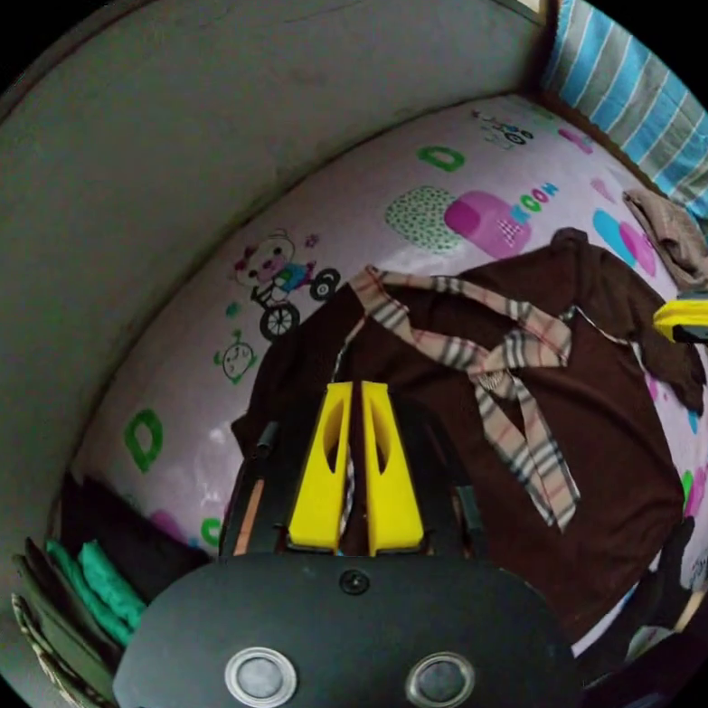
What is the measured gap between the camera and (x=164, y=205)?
275 mm

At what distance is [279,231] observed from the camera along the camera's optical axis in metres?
0.41

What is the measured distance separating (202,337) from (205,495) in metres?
0.25

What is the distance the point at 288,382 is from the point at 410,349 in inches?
6.38

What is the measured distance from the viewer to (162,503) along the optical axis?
0.29m

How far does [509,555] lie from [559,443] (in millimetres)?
165

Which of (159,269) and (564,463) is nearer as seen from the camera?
(564,463)

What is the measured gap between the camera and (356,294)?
349 millimetres

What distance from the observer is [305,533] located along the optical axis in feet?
0.18

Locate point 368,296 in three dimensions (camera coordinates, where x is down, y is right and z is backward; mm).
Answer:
(-80, 20, -346)

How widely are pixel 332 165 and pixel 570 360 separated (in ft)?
1.82

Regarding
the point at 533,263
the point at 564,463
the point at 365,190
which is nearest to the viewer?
the point at 564,463

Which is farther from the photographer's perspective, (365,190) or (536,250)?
(365,190)

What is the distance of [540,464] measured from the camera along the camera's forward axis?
259 millimetres

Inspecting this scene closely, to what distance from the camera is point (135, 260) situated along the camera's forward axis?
0.970ft

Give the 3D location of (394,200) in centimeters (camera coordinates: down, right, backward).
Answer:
(-27.0, 7.1, -40.3)

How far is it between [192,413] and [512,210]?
636 millimetres

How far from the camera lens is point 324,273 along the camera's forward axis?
37.2cm

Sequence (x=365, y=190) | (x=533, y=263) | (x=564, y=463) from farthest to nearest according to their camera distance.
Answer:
(x=365, y=190)
(x=533, y=263)
(x=564, y=463)

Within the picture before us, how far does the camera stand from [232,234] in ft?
1.41

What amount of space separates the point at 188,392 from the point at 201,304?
6.05 inches

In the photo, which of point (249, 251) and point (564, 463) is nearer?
point (564, 463)

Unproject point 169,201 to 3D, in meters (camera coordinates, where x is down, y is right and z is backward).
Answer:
(-0.233, -0.262, -0.277)
